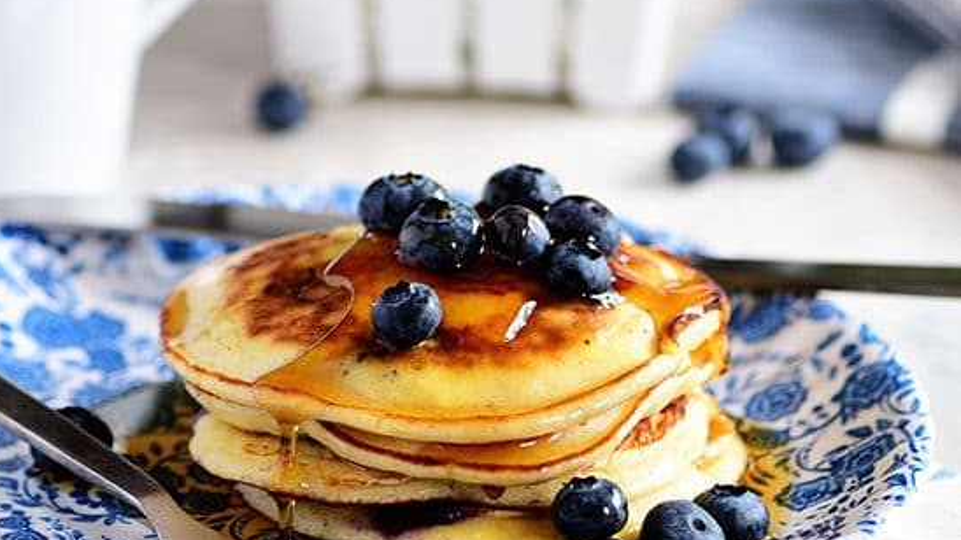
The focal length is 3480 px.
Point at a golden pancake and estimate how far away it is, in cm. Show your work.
Pixel: (446, 381)
Edge pixels: (162, 339), (719, 344)
Size in the image = sqrt((719 - 162)^2 + (344 - 339)^2) = 557 px
Actual size ≈ 10.1 cm
Distance = focal length * actual size / size in the image = 3480 * 10.1 / 557 = 63.1 cm
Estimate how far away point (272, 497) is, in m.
0.637
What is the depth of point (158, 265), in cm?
71.9
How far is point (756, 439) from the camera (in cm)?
66.3
